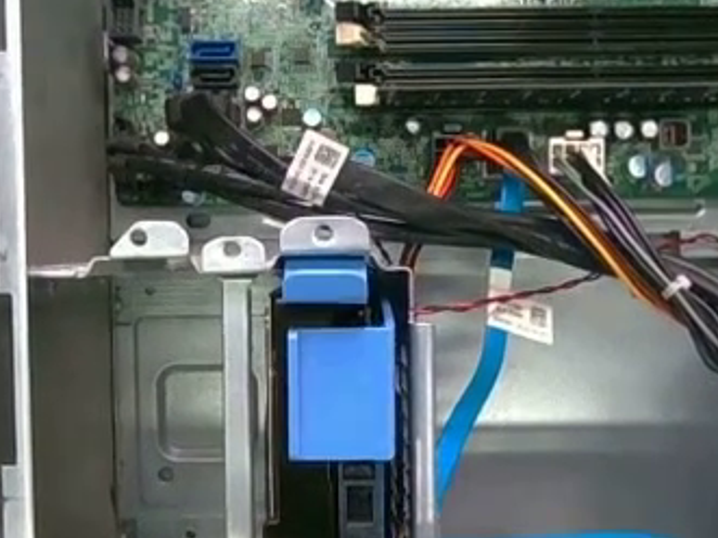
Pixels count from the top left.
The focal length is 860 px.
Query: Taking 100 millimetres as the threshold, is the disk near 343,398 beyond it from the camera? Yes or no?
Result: Yes
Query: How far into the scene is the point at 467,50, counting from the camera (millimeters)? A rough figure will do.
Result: Roughly 299 millimetres from the viewpoint.
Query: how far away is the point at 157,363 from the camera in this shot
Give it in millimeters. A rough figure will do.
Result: The camera is 322 millimetres from the point at 157,363.
